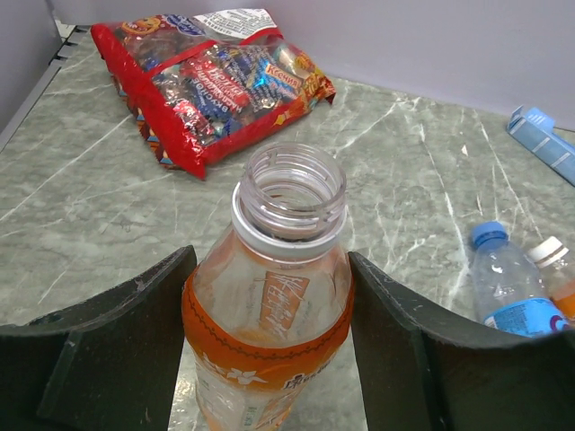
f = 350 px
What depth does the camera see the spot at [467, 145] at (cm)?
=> 46.1 centimetres.
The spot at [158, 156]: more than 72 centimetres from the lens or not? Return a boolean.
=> False
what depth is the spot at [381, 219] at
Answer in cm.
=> 37.1 centimetres.
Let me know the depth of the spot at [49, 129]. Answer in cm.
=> 35.2 centimetres.
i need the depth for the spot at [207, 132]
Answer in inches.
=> 13.3 inches.
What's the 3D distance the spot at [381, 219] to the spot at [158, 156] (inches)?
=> 9.3 inches.
